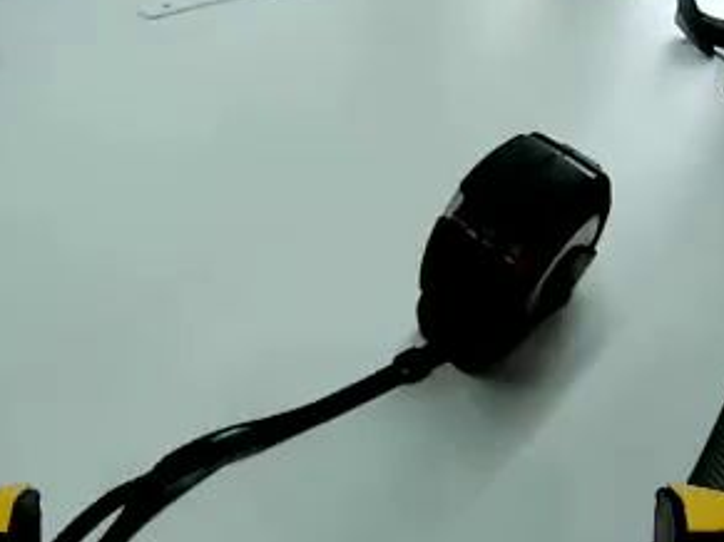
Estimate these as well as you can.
Need the farther of the surface at [561, 88] and the surface at [272, 448] from the camera. the surface at [561, 88]
Need the farther of the surface at [491, 493] and the surface at [103, 269] from the camera. the surface at [103, 269]
Need the farther of the surface at [242, 43] and the surface at [51, 376] from the camera. the surface at [242, 43]
What's the distance to the surface at [478, 60] from the camera position, in centimeters? No need to be exact. 45 centimeters
Any idea how far the surface at [242, 43] is from the surface at [478, 60], in centimeters? No need to be exact. 22 centimeters
What is the direct line distance between the surface at [103, 269] and the surface at [272, 448], in centimeters? No need to be exact. 12 centimeters
